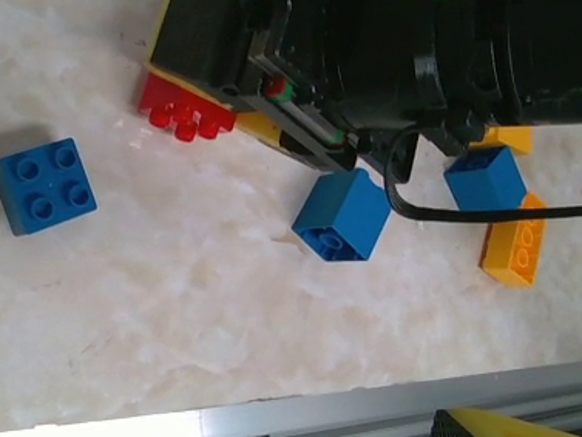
Question: Measure the width of the square blue brick near (x=42, y=186) from the image.
A) 2.1 centimeters B) 3.5 centimeters
Answer: B) 3.5 centimeters

Question: Work out how far the square blue brick near (x=42, y=186) is from the camera's viewpoint.
A) 44.3 centimeters B) 13.1 centimeters C) 7.1 centimeters D) 24.1 centimeters
Answer: D) 24.1 centimeters

Question: Which is the more distant of the orange brick near (x=514, y=247) and the tilted blue brick near (x=341, y=213)?
A) the tilted blue brick B) the orange brick
Answer: B) the orange brick

